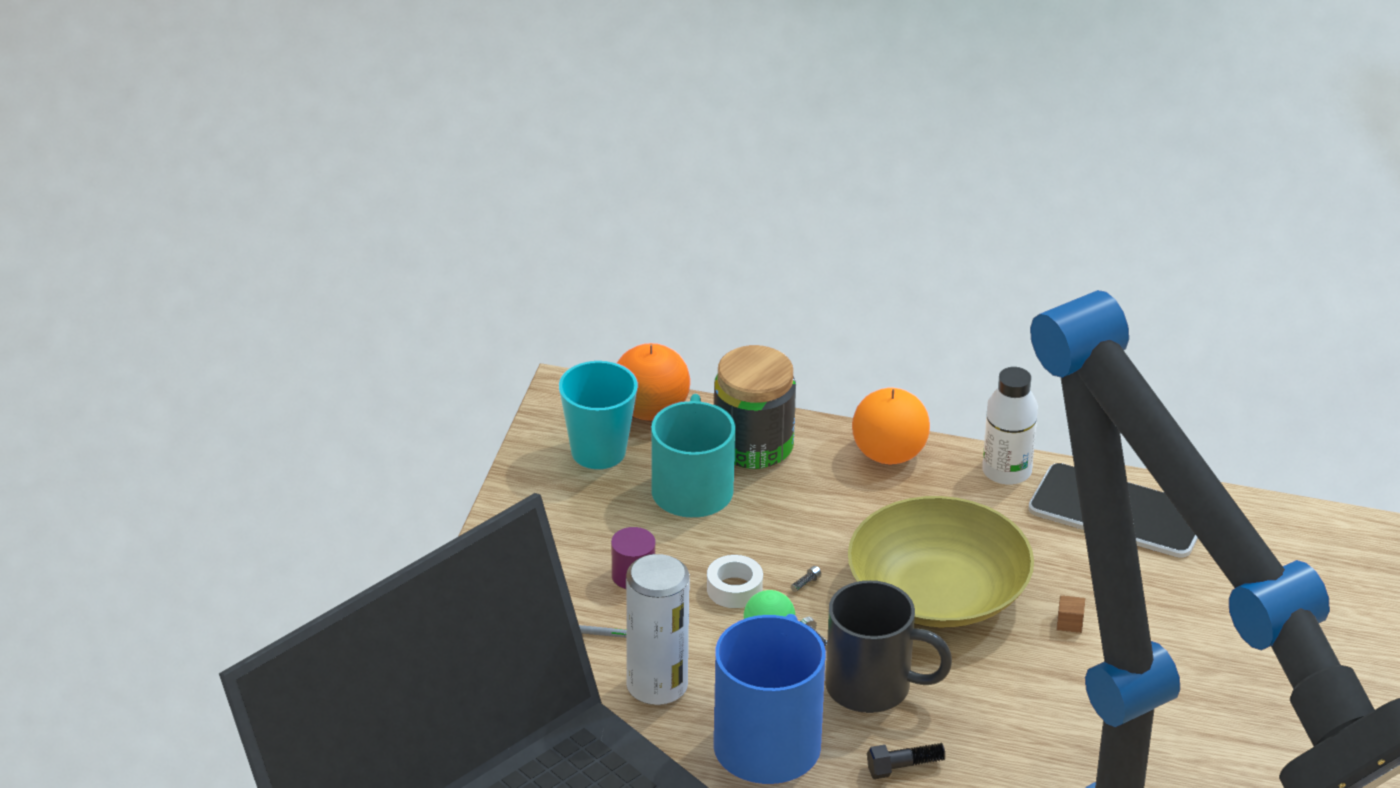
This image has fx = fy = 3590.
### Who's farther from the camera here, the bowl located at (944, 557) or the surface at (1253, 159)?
surface at (1253, 159)

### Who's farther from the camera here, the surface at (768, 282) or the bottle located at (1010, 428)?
surface at (768, 282)

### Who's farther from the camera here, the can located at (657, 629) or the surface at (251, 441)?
surface at (251, 441)

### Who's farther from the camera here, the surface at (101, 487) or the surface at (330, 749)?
surface at (101, 487)

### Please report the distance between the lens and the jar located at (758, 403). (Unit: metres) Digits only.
3.29

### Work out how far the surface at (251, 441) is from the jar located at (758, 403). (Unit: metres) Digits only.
1.49

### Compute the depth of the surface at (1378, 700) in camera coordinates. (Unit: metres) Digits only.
3.11

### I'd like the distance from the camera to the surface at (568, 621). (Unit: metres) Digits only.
3.04

